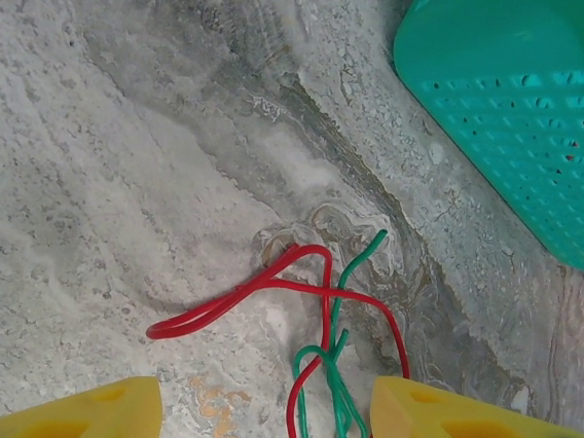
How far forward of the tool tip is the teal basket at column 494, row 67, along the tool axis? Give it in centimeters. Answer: ~7.4 centimeters
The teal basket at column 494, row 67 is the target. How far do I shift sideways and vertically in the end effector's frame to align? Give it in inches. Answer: right: 2.9 inches, up: 2.7 inches
